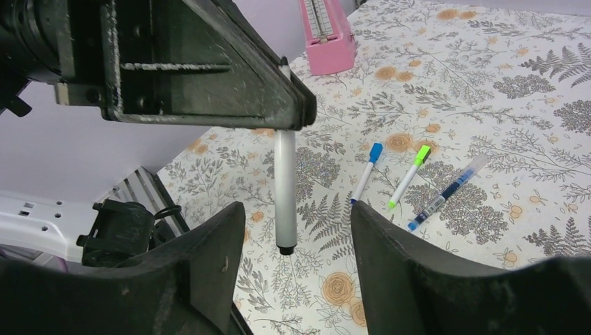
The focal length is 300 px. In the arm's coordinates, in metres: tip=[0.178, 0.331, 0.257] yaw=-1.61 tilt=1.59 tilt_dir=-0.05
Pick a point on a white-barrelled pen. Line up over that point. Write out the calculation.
White-barrelled pen: at (284, 142)
Spot straight below the gripper: (382, 328)
Gap right in the image ≈ 0.008 m (measured parallel to the ground, though from here the point appears left of the landing spot)
Gap up in the image ≈ 0.011 m
Image right, in the arm's axes = (cos(yaw), sin(yaw)) = (cos(-1.61), sin(-1.61)) = (-0.039, -0.999)
Image up, in the arm's axes = (-sin(yaw), cos(yaw)) = (0.999, -0.039)
Move = gap right · image right + gap up · image up = 0.008 · (-0.039, -0.999) + 0.011 · (0.999, -0.039) = (0.011, -0.008) m
Goal = tip + move = (0.178, 0.331) + (0.011, -0.008) = (0.189, 0.323) m
Distance to move = √(0.011² + (-0.008)²) = 0.014 m
Lined up before moving (within 0.02 m)? 0.014 < 0.02, so yes
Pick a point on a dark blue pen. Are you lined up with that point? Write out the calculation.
Dark blue pen: at (479, 162)
Spot straight below the gripper: (382, 328)
Gap right in the image ≈ 0.163 m
Gap up in the image ≈ 0.186 m
Image right, in the arm's axes = (cos(yaw), sin(yaw)) = (cos(-1.61), sin(-1.61)) = (-0.039, -0.999)
Image up, in the arm's axes = (-sin(yaw), cos(yaw)) = (0.999, -0.039)
Move = gap right · image right + gap up · image up = 0.163 · (-0.039, -0.999) + 0.186 · (0.999, -0.039) = (0.179, -0.170) m
Goal = tip + move = (0.178, 0.331) + (0.179, -0.170) = (0.357, 0.161) m
Distance to move = √(0.179² + (-0.170)²) = 0.247 m
Lined up (within 0.02 m)? 0.247 ≥ 0.02, so no
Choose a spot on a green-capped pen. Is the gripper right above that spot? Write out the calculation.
Green-capped pen: at (424, 153)
Spot straight below the gripper: (382, 328)
Gap right in the image ≈ 0.100 m
Gap up in the image ≈ 0.212 m
Image right, in the arm's axes = (cos(yaw), sin(yaw)) = (cos(-1.61), sin(-1.61)) = (-0.039, -0.999)
Image up, in the arm's axes = (-sin(yaw), cos(yaw)) = (0.999, -0.039)
Move = gap right · image right + gap up · image up = 0.100 · (-0.039, -0.999) + 0.212 · (0.999, -0.039) = (0.208, -0.108) m
Goal = tip + move = (0.178, 0.331) + (0.208, -0.108) = (0.386, 0.223) m
Distance to move = √(0.208² + (-0.108)²) = 0.234 m
Lined up (within 0.02 m)? 0.234 ≥ 0.02, so no
